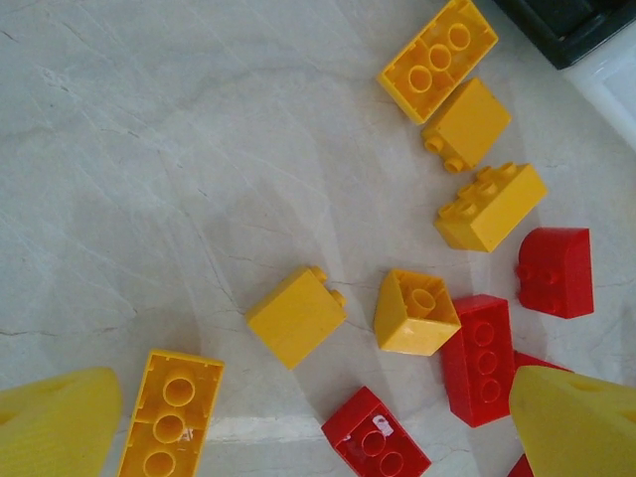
the black bin near [571, 25] z distance from camera = 7.6 inches
the surface at [510, 359] z-depth = 8.2 inches
the surface at [64, 20] z-depth = 6.5 inches
the surface at [197, 352] vs the surface at [537, 338] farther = the surface at [537, 338]
the red brick near [375, 437] to the black bin near [571, 25] straight line = 8.9 inches
estimated depth of the red brick near [375, 437] = 7.5 inches
the surface at [141, 312] z-depth = 7.0 inches
